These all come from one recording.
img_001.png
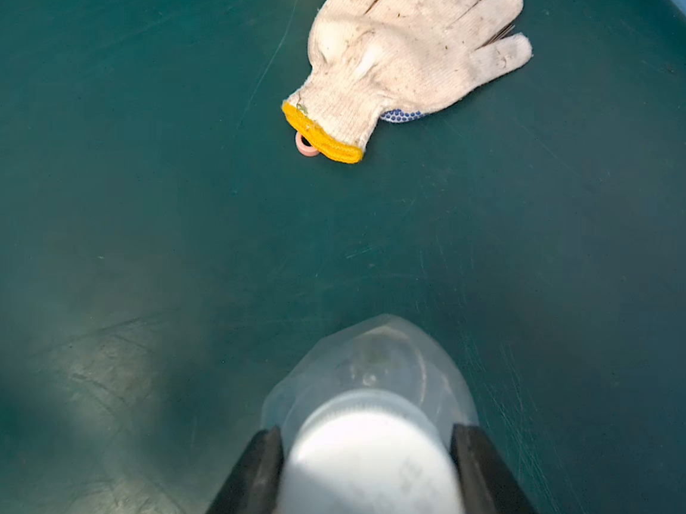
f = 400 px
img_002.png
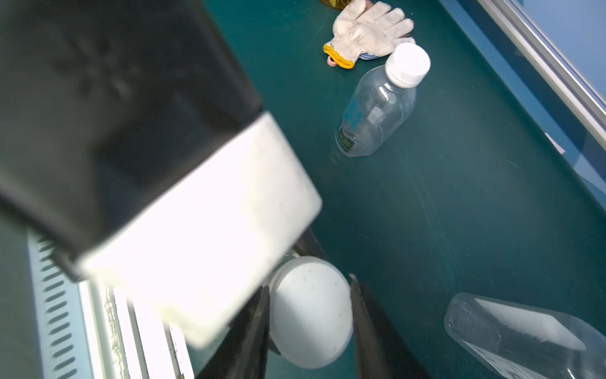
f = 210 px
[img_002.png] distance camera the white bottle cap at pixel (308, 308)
approx. 93 millimeters
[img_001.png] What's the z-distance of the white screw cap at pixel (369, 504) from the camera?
approx. 82 millimeters
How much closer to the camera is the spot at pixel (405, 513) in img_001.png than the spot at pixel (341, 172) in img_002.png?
262 millimeters
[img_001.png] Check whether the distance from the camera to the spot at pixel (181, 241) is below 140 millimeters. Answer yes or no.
no
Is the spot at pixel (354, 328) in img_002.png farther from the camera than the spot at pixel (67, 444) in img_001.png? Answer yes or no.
no
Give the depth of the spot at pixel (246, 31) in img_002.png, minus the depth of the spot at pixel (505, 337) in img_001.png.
134 millimeters
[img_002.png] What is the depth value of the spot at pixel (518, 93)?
approx. 460 millimeters
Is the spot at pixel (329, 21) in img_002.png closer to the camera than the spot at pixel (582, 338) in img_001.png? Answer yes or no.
no
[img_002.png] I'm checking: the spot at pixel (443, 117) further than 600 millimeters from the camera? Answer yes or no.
no
